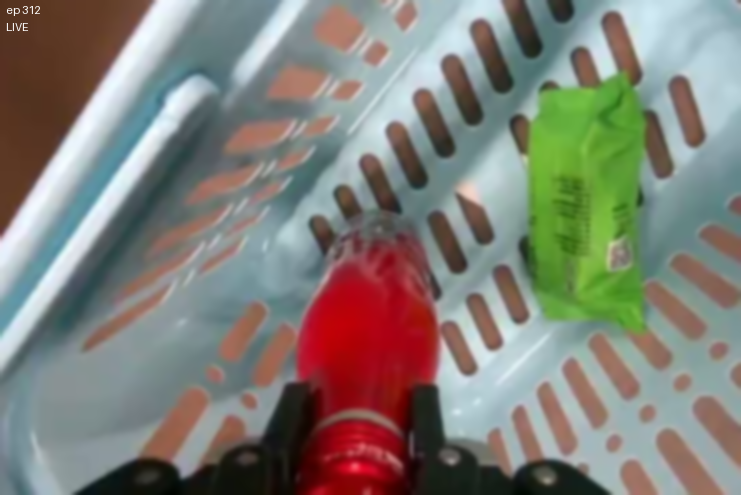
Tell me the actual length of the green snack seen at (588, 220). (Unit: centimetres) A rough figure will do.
It comes to about 11 centimetres.

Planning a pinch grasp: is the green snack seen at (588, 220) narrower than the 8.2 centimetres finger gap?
yes

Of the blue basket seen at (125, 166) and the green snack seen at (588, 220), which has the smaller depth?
The blue basket.

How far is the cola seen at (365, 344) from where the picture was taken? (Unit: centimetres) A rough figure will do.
16 centimetres from the camera.

